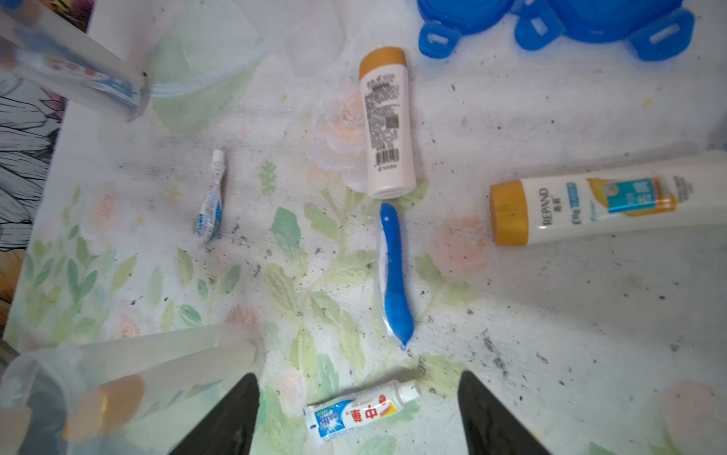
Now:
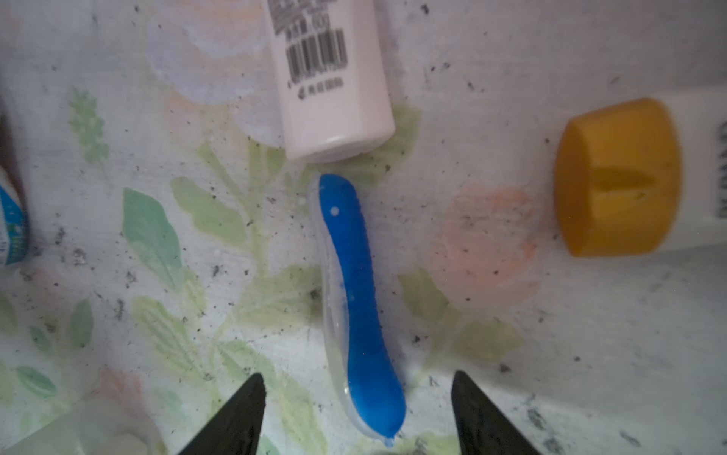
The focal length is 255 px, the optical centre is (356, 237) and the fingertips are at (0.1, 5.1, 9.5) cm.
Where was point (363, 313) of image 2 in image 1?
[396, 268]
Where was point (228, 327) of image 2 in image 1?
[317, 283]
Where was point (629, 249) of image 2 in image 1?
[516, 239]
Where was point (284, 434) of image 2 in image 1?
[339, 353]
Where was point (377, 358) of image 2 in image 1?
[401, 296]
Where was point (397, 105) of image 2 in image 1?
[419, 177]
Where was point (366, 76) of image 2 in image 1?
[405, 164]
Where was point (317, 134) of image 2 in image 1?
[384, 184]
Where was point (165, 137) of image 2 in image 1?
[306, 184]
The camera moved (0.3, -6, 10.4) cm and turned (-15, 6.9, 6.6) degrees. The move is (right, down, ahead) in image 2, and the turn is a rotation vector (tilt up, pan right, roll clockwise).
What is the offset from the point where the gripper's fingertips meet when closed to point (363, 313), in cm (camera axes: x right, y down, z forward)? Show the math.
Same point in image 1: (396, 268)
Lens distortion: small
With the camera's turn undone = (396, 268) rotated by (15, -6.9, -6.6) degrees = (364, 198)
Shift in y = 198 - 313 = -115 px
Pixels from centre = 198 - 237 = -39 px
Depth = (focal length · move down - pixels from centre · move ahead) / shift = (255 · (-6) - (-39) · 10.4) / (-115) = (-1530 - (-405.6)) / (-115) = -1124.4 / (-115) = 9.8 cm
Right of the camera ≈ 0.3 cm
Down from the camera ≈ 2.7 cm
From the fingertips = (right, down, depth) - fingertips = (0.3, 2.7, 9.8) - (0.1, 5.1, 9.5) = (0.2, -2.4, 0.3) cm
Between the fingers? no
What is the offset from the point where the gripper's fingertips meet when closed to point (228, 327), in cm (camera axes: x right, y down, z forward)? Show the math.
Same point in image 1: (317, 283)
Lens distortion: small
With the camera's turn undone = (317, 283) rotated by (15, -6.9, -6.6) degrees = (287, 222)
Shift in y = 222 - 327 = -105 px
Pixels from centre = 222 - 237 = -15 px
Depth = (focal length · move down - pixels from centre · move ahead) / shift = (255 · (-6) - (-15) · 10.4) / (-105) = (-1530 - (-156)) / (-105) = -1374 / (-105) = 13.1 cm
Right of the camera ≈ -6.5 cm
Down from the camera ≈ 4.3 cm
From the fingertips = (right, down, depth) - fingertips = (-6.5, 4.3, 13.1) - (0.1, 5.1, 9.5) = (-6.6, -0.8, 3.6) cm
Between the fingers? no
